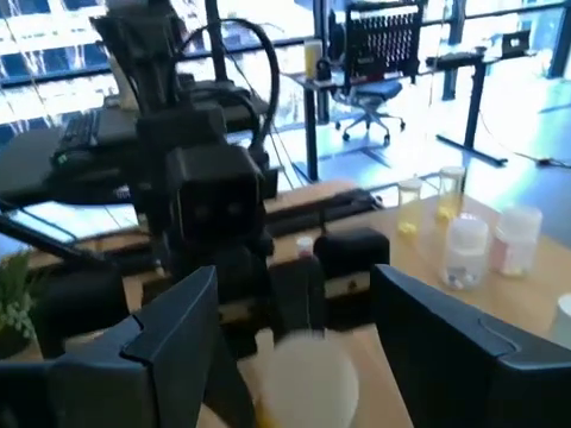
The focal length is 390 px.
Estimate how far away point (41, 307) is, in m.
0.173
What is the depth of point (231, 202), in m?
0.191
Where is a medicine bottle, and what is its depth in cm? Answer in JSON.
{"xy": [519, 226], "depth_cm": 33.6}
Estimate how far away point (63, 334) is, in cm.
17.7
